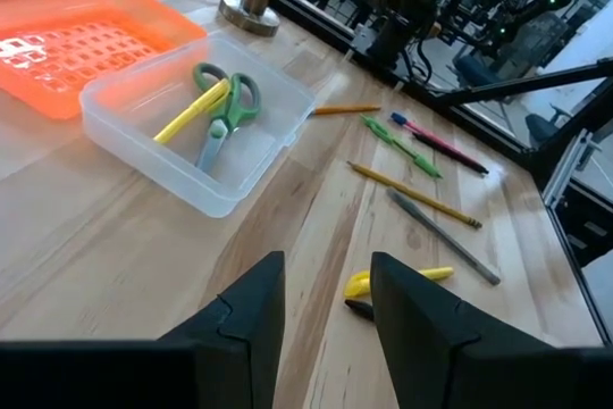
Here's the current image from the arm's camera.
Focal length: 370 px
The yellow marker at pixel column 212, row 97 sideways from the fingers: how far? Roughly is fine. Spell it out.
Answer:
Left: nine centimetres
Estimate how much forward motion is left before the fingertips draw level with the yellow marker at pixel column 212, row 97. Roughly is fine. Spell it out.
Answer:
Twenty-six centimetres
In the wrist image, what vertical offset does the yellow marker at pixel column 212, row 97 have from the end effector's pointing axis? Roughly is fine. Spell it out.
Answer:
Up: four centimetres
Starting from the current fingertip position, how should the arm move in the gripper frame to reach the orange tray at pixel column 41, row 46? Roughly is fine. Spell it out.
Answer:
Left: twenty-three centimetres / up: eight centimetres / forward: twenty-four centimetres
